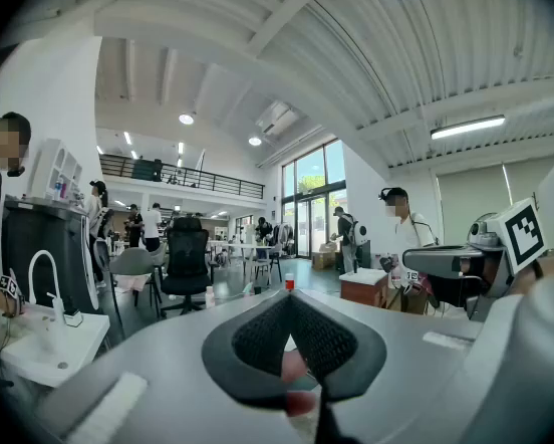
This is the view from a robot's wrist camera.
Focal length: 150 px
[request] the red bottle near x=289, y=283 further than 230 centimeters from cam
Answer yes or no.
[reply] No
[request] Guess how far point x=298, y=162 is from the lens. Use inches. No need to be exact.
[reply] 247 inches
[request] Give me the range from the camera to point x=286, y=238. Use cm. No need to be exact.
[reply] 598 centimeters
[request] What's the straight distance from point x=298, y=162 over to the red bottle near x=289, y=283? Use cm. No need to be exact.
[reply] 617 centimeters
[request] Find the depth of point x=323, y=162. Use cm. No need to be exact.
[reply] 518 centimeters
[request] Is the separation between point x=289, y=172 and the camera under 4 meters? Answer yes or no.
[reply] No
